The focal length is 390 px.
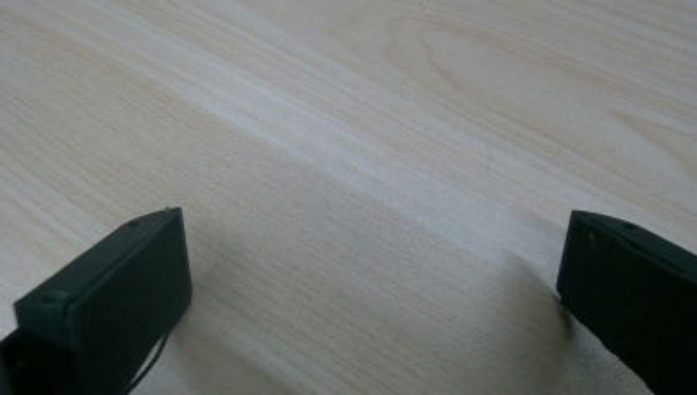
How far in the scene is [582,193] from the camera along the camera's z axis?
0.114 metres

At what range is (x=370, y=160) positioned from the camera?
11.6 centimetres

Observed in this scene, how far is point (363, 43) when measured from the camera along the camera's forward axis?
0.138 metres

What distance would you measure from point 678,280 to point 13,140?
166 millimetres

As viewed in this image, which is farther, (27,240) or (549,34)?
(549,34)

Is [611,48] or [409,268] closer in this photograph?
[409,268]

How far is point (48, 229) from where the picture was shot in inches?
4.02

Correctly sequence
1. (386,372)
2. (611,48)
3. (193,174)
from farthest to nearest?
(611,48) > (193,174) > (386,372)

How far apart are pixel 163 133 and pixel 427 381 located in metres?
0.102

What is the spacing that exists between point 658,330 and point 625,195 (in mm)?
62

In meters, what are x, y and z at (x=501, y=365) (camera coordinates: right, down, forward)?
(0.037, 0.040, 0.093)

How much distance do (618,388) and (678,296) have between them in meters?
0.043

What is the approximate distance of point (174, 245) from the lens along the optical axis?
7.6 centimetres

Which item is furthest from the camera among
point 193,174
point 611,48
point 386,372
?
point 611,48

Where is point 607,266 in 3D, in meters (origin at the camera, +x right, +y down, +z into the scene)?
(0.049, 0.013, 0.074)

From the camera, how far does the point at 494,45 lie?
14.0 cm

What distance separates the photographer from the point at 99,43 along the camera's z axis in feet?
0.436

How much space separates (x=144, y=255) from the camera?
0.066 metres

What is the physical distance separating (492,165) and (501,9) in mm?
72

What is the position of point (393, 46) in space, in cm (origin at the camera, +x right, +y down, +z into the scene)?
(1.6, -5.4, 13.8)

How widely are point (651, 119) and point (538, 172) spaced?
0.047 m

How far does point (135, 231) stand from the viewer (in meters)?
0.070

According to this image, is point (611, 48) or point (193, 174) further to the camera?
point (611, 48)
